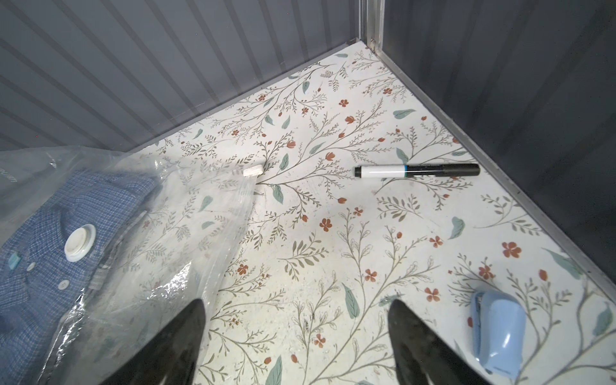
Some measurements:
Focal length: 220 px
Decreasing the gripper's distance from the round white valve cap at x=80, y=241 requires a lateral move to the left.
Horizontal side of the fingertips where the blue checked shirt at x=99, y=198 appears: left
